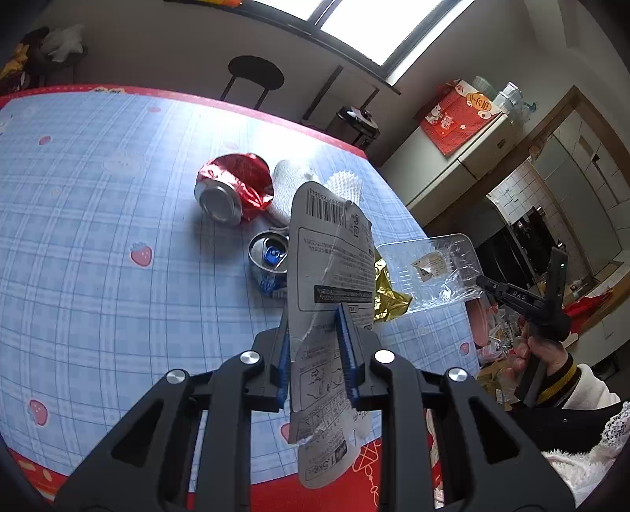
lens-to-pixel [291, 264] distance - 9.6 cm
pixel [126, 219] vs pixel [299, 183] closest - Pixel [126, 219]
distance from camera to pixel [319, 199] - 11.6 cm
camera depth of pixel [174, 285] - 20.8 cm
